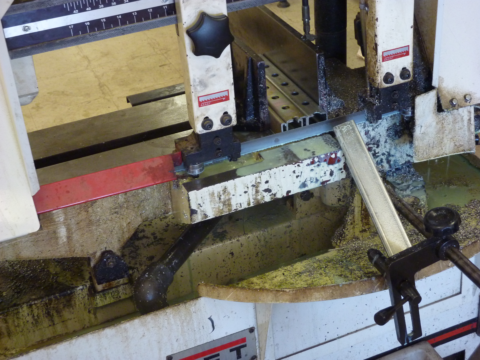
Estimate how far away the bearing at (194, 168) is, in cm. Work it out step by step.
Endpoints: (186, 171), (204, 167)
Actual size ≈ 3.1 cm
Size in pixels = √((204 - 186)² + (171 - 167)²) = 18 px
Focal length ≈ 820 px
Distance = focal length × actual size / size in pixels = 820 × 3.1 / 18 = 141.2 cm
